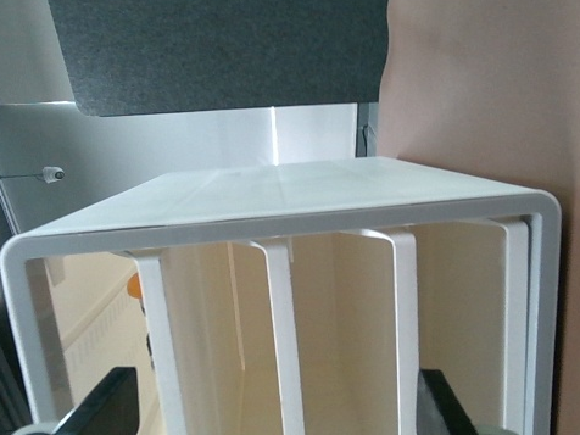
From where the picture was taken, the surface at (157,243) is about 9.4 in away.
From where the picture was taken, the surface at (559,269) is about 10.2 in away.
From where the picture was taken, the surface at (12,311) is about 9.6 in away.
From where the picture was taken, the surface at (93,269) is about 12.8 in away.
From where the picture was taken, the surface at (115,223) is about 9.6 in away.
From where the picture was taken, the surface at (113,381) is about 5.5 in away.
